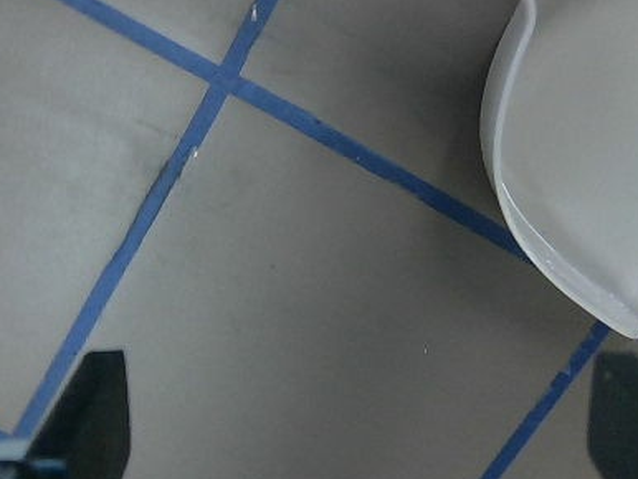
Q: How far does the camera sit from the point at x=572, y=238? Use centimetres.
A: about 40.9 centimetres
Q: Give the depth of the point at x=9, y=207 relative to the camera. Use centimetres.
A: about 38.5 centimetres
Q: what is distance of the point at x=338, y=52 to the camera
Use centimetres.
A: about 37.8 centimetres
Q: Which one's nearer, the point at x=637, y=7 or the point at x=66, y=408?
A: the point at x=66, y=408
